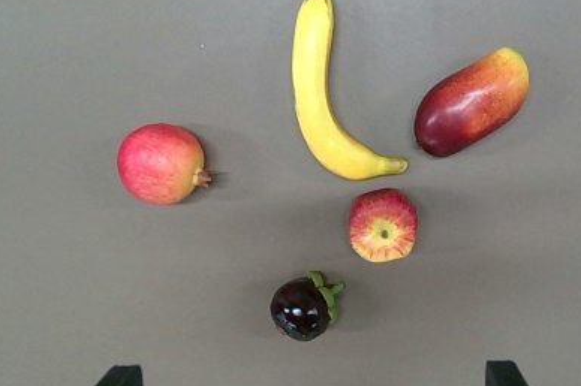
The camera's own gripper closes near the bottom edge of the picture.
Input: Determine if the end effector, advanced 69 cm along its pointing direction, would still be short of the apple located at (x=384, y=226).
Output: nope
Input: Determine the left-right offset of the apple located at (x=384, y=226) from the fingertips. In cm, please.
Output: 3.6 cm to the right
